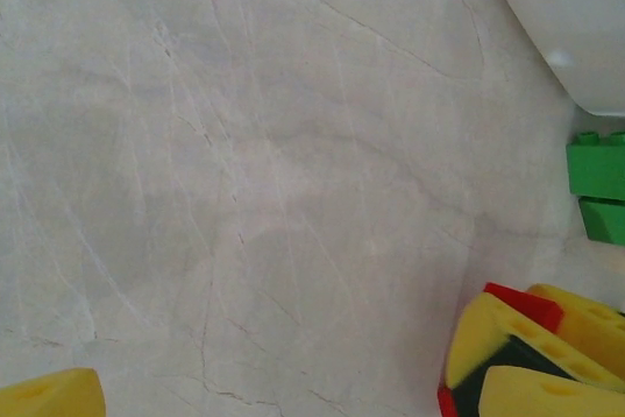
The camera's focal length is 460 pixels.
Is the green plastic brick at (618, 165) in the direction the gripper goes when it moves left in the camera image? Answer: no
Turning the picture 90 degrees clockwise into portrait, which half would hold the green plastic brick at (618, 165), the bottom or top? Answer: bottom
